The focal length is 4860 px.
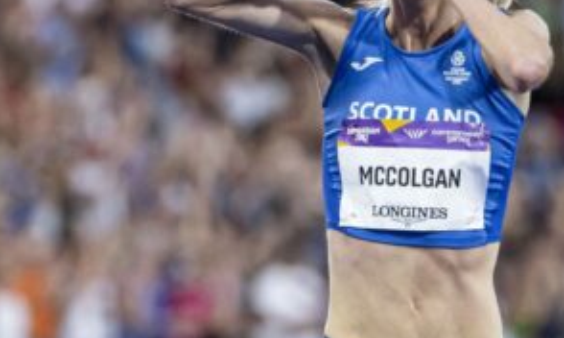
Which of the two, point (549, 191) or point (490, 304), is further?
point (549, 191)

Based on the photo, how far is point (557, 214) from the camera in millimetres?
40644

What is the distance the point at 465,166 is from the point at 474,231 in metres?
0.21

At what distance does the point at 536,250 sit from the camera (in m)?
39.4

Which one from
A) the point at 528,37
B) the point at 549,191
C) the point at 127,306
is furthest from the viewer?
the point at 549,191

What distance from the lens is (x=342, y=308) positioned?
47.1 feet

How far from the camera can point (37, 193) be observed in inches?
1393

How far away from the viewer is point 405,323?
14155 millimetres

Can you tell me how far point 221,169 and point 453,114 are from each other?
76.9 ft

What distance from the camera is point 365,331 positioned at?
1423cm

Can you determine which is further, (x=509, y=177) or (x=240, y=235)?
(x=240, y=235)

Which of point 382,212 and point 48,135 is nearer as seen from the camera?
point 382,212

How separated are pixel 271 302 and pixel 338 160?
20.7 metres

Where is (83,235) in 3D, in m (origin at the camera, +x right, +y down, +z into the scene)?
(-1.43, 0.48, 35.10)

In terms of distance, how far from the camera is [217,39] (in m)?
41.5

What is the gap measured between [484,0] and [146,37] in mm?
25939

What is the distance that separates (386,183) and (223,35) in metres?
27.8

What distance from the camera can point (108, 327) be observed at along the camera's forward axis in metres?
34.5

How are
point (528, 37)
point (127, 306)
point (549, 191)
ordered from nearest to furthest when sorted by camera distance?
point (528, 37) → point (127, 306) → point (549, 191)

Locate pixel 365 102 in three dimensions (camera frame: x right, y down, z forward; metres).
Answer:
(0.24, -0.19, 14.22)

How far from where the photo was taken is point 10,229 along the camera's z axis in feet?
113

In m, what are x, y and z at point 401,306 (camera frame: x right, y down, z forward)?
(0.35, 0.40, 14.16)

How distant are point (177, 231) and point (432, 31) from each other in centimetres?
2161
